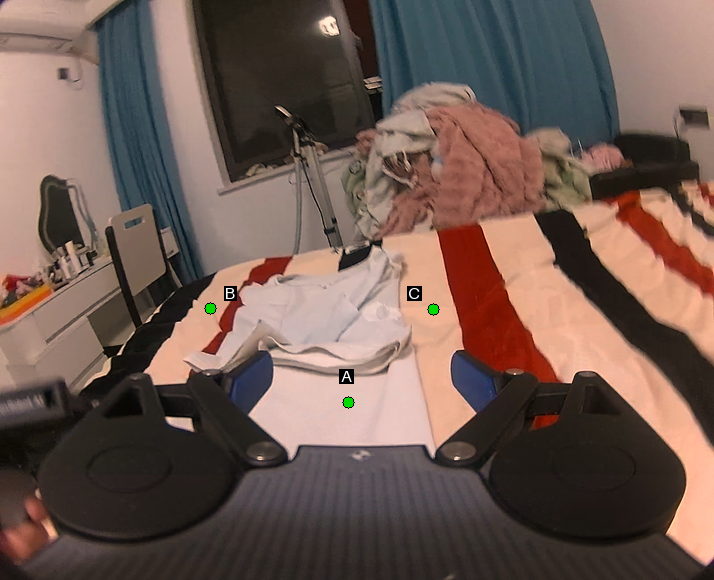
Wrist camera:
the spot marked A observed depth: 30.3 cm
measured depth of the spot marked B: 58.5 cm
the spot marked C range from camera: 44.0 cm
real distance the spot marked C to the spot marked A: 19.1 cm
